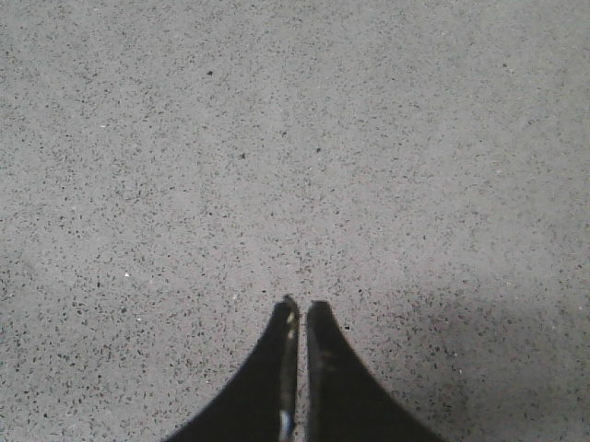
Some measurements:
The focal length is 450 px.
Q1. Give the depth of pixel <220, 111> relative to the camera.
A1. About 382 millimeters

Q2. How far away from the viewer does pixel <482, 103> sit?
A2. About 379 millimeters

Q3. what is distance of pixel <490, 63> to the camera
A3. About 398 millimeters

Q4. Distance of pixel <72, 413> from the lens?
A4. About 279 millimeters

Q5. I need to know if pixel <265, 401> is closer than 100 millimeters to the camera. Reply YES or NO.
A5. YES

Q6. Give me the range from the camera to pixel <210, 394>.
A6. About 281 millimeters

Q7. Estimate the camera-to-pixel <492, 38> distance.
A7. About 412 millimeters

